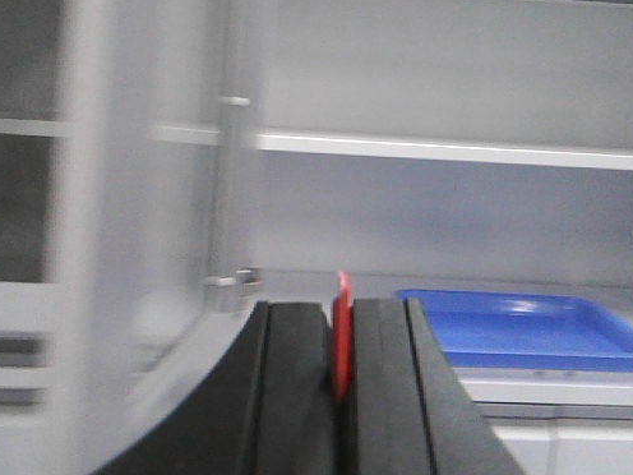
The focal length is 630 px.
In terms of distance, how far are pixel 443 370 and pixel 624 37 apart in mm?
1241

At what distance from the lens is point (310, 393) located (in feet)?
0.31

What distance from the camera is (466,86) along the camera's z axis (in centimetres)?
115.2

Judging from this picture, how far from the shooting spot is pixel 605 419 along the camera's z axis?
0.82 meters

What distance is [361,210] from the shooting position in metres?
1.20

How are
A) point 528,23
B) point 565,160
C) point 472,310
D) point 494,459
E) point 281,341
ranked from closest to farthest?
point 494,459, point 281,341, point 565,160, point 472,310, point 528,23

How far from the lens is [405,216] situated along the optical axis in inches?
47.35

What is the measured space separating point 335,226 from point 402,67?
12.82 inches

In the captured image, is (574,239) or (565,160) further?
(574,239)

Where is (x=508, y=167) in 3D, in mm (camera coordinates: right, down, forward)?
(368, -133, 1190)

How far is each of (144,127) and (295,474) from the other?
0.23 meters

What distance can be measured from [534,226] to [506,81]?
0.941 feet

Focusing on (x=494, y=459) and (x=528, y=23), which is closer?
(x=494, y=459)

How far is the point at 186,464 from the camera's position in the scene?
7.4 centimetres

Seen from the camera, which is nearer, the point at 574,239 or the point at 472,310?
the point at 472,310

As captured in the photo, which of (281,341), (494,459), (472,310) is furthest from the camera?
(472,310)

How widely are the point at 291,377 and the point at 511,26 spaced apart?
46.02 inches

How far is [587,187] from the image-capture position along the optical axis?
120.2 cm

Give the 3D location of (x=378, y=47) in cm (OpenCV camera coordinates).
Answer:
(11.4, -34.9, 113.2)

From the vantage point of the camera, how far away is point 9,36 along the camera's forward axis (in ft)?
3.13

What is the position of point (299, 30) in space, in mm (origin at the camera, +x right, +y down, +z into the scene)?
(-31, -378, 1122)

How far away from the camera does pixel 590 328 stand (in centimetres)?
94.1

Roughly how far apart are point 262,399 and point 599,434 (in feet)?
2.73
